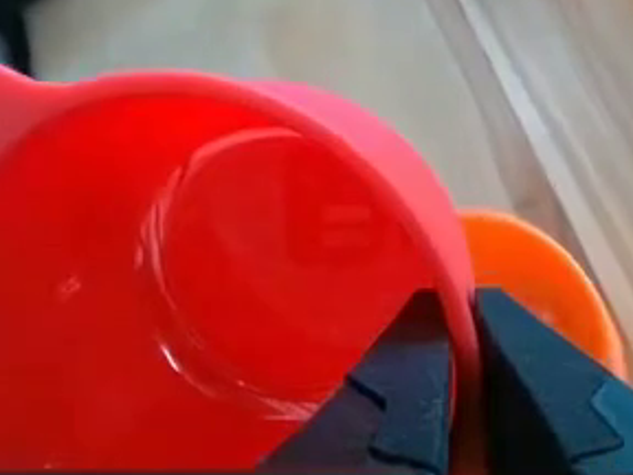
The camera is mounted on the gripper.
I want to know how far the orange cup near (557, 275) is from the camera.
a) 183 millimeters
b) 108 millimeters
a)
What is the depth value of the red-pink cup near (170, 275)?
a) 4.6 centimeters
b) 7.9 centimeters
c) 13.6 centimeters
c)
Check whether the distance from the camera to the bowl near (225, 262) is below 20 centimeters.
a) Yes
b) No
a)
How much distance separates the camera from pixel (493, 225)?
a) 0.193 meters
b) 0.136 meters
a)
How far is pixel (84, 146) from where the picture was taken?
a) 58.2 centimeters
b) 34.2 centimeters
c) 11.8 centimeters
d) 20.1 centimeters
c)
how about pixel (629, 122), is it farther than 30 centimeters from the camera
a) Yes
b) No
b)
